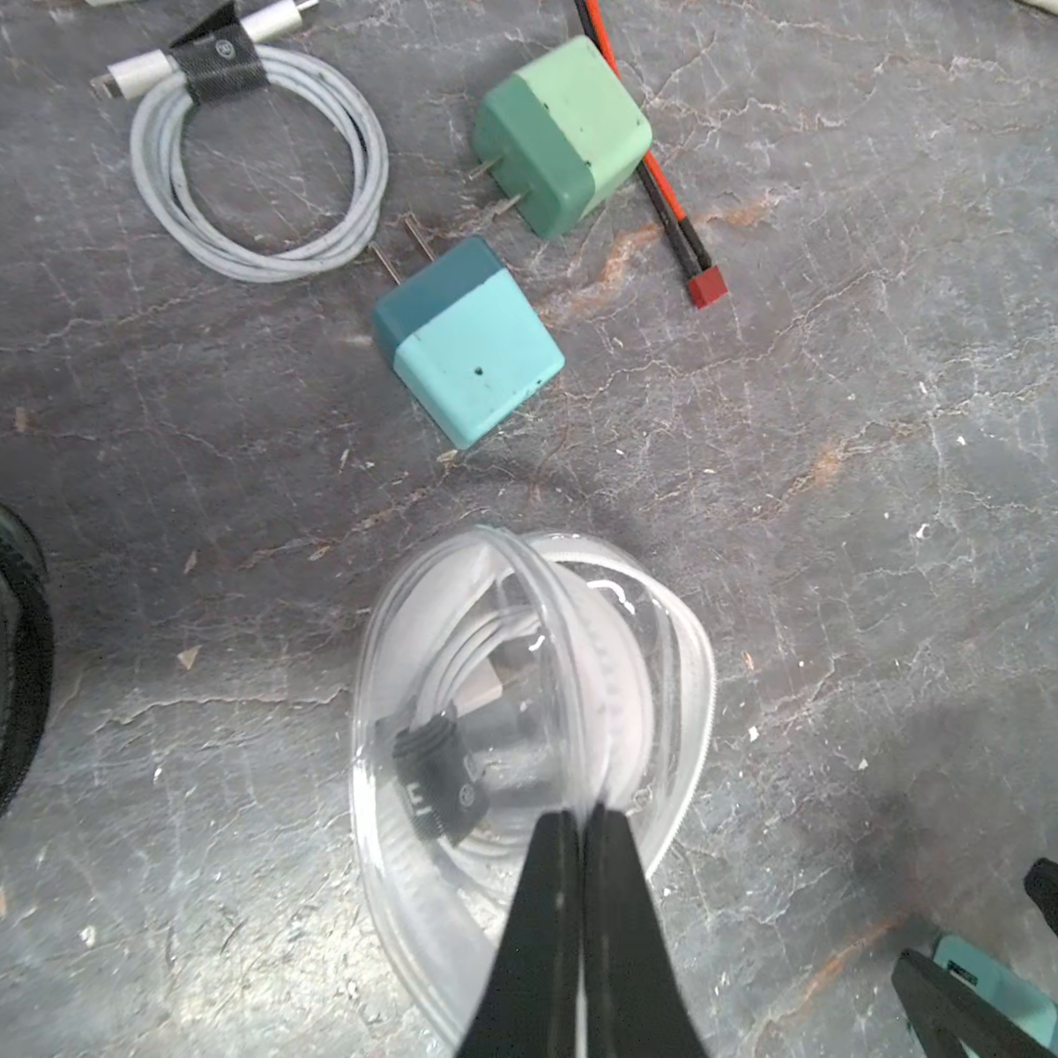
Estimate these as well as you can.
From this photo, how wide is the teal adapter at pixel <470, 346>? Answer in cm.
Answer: About 4.2 centimeters.
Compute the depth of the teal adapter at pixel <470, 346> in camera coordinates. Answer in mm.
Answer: Estimated at 171 millimeters.
